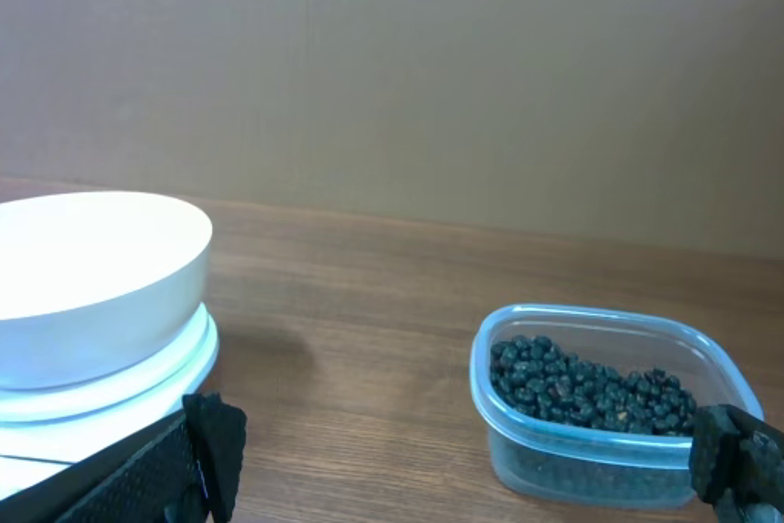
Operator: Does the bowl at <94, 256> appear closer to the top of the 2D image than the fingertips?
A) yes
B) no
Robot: A
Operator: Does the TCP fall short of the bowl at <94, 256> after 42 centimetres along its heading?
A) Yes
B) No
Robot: B
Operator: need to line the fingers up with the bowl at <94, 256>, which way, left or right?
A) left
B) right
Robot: A
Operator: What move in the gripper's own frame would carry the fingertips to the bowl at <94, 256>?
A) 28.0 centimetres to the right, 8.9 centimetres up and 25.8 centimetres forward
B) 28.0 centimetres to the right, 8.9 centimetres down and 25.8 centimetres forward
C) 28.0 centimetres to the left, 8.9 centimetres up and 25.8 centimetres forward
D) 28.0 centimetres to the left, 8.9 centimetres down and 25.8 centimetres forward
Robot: D
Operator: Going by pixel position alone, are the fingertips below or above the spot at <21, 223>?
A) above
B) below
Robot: B
